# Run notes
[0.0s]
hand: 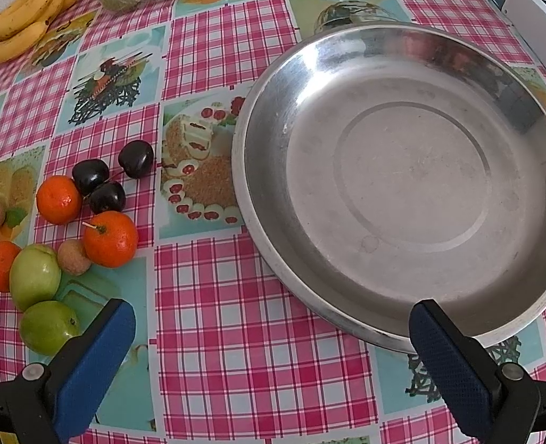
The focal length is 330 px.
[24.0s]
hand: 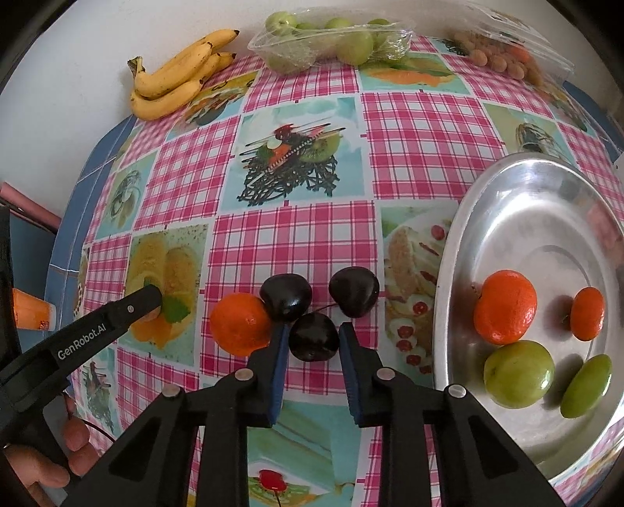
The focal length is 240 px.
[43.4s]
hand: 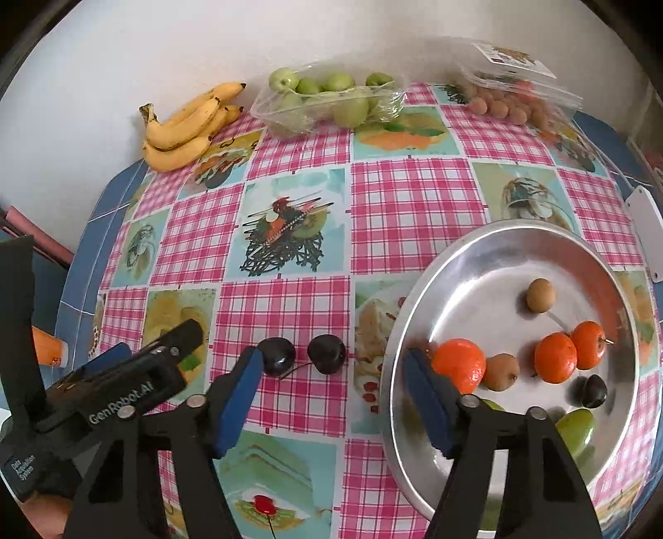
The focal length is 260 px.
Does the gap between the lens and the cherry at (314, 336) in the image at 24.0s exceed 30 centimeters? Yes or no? No
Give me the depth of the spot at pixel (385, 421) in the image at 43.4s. Roughly 13.1 centimeters
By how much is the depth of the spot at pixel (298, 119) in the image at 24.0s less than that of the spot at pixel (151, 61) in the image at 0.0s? 8.4 centimeters
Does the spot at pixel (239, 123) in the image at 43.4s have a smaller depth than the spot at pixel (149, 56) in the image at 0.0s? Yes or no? No
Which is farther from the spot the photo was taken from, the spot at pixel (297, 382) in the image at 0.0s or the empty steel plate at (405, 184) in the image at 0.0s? The empty steel plate at (405, 184) in the image at 0.0s
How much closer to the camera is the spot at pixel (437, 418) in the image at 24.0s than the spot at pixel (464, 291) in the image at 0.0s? 10.5 centimeters
